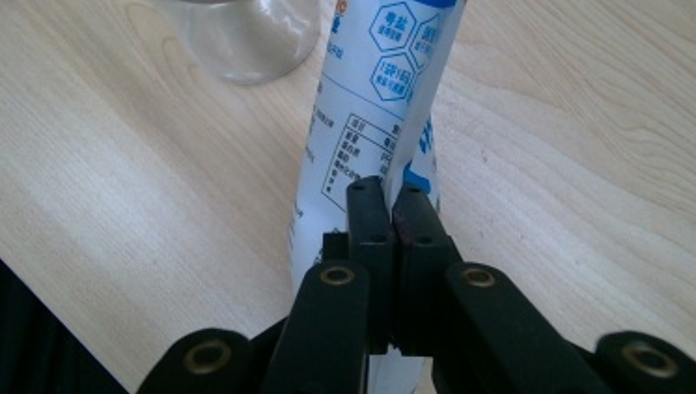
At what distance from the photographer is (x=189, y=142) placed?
0.707 ft

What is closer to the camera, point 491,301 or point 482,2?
point 491,301

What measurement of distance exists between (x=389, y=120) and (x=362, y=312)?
61mm

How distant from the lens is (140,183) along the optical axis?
0.211 meters

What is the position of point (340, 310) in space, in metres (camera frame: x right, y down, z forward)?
(-0.001, 0.018, 0.064)

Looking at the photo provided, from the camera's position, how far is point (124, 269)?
20.5cm

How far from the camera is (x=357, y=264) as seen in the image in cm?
7.6

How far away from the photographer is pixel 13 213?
207 mm

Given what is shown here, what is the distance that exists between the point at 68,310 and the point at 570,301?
25.9cm

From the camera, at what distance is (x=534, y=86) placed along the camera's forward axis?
22.9 centimetres

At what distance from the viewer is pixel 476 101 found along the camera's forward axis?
226 millimetres

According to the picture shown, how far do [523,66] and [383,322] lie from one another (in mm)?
202

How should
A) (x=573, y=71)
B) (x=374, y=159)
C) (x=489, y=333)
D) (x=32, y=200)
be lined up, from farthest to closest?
(x=573, y=71) > (x=32, y=200) > (x=374, y=159) > (x=489, y=333)

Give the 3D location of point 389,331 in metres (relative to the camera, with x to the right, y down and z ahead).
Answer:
(0.008, 0.027, 0.082)

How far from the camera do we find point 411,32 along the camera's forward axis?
0.319 ft

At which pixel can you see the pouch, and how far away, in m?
[383, 86], 0.106 m

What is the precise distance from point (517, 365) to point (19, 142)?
10.10 inches

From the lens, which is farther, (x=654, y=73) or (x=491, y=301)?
(x=654, y=73)
